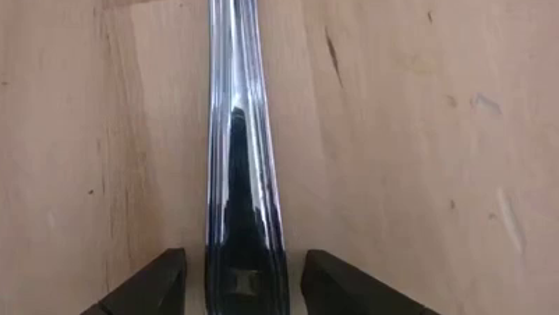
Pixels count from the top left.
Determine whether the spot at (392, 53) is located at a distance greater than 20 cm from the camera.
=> No.
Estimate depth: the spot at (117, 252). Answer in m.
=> 0.098 m.
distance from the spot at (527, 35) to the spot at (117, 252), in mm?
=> 105 mm.
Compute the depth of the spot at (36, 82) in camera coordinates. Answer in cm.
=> 9.6 cm.
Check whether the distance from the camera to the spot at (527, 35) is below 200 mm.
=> Yes.
